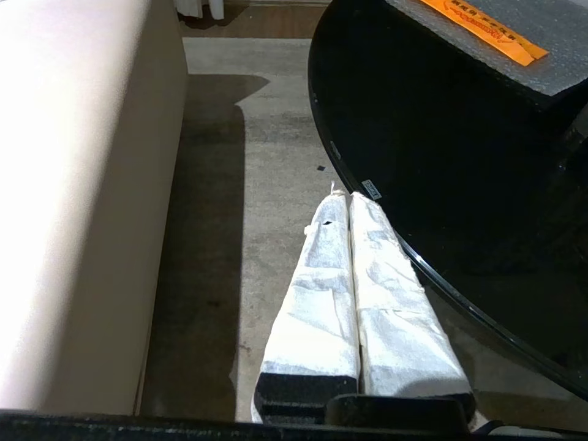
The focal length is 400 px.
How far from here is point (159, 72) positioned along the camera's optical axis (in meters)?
0.66

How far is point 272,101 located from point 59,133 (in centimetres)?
78.3

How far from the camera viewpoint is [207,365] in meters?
0.72

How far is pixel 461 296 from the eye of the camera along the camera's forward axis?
0.33m

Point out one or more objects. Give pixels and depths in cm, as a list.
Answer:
- beige sofa (38, 183): 39.7 cm

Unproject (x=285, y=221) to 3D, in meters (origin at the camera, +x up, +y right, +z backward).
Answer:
(-0.003, -0.020, -0.905)

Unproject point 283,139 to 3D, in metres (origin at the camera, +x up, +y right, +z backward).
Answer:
(0.215, -0.028, -1.061)

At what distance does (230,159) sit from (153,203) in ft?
1.42

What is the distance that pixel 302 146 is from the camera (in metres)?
1.05

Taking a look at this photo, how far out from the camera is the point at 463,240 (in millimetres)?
367

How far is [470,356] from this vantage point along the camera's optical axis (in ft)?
2.41

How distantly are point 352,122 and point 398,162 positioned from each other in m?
0.08

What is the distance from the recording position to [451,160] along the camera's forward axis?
0.43 m

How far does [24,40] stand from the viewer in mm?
516

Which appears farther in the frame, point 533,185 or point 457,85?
point 457,85

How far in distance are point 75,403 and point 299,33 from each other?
51.63 inches

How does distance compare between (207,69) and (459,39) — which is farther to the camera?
(207,69)
